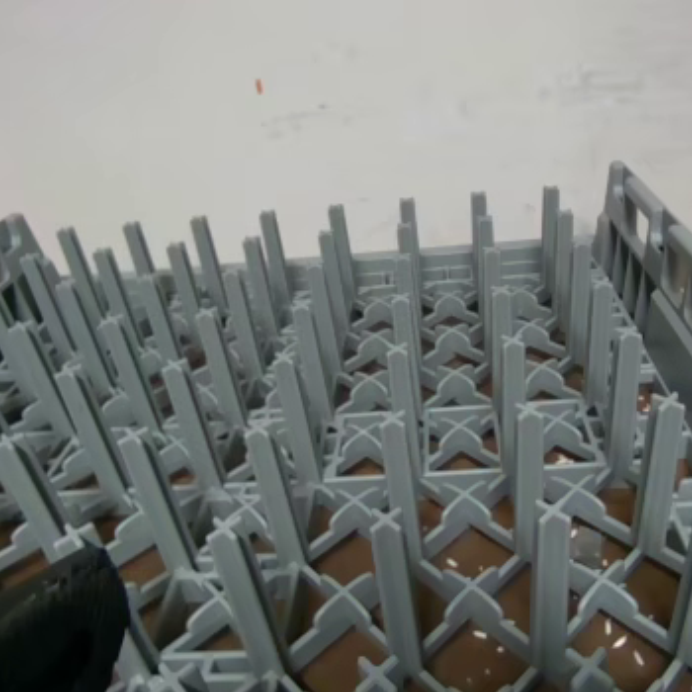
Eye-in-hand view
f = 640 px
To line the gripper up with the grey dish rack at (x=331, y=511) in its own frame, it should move 0.040 metres left and 0.148 metres down.
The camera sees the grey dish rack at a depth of 0.337 metres.
